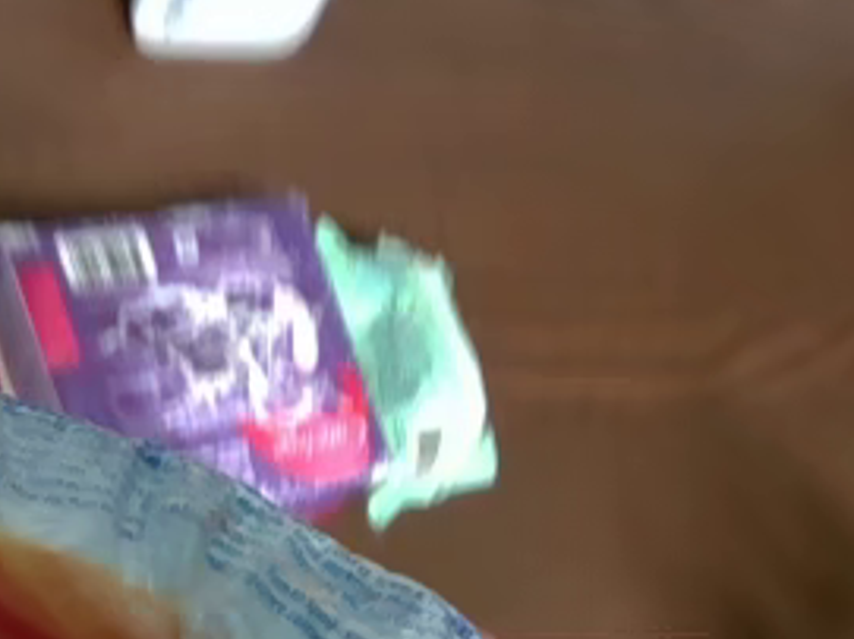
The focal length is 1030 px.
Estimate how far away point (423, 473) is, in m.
0.408
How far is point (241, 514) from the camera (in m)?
0.097
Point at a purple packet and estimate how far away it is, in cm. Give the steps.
Location: (162, 313)
Endpoints: (0, 381), (351, 350)
Apparent size = √((351 − 0)² + (381 − 350)²) = 352 px
Real size ≈ 12.8 cm
Depth = focal length × real size / apparent size = 1030 × 12.8 / 352 = 37.5 cm
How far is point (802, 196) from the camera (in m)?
0.632
